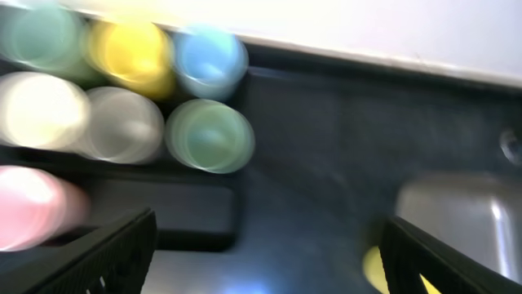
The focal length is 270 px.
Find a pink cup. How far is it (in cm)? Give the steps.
Location: (33, 205)
Edges: (44, 171), (44, 241)
Size in pixels = 241 - 171 = 70 px
Physical size ≈ 6.8 cm
Depth = focal length * physical size / size in pixels = 270 * 6.8 / 70 = 26.2 cm
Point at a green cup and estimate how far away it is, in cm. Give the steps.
Location: (210, 135)
Edges: (201, 169), (220, 102)
Size in pixels = sqrt((220 - 201)^2 + (169 - 102)^2) = 70 px
Physical size ≈ 7.5 cm
Depth = focal length * physical size / size in pixels = 270 * 7.5 / 70 = 28.9 cm
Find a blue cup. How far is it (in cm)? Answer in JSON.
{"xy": [210, 59], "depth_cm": 30.7}
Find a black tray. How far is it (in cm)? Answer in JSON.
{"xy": [196, 216], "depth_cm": 34.4}
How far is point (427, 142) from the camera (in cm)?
43.6
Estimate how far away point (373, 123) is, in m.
0.42
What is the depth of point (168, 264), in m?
0.33
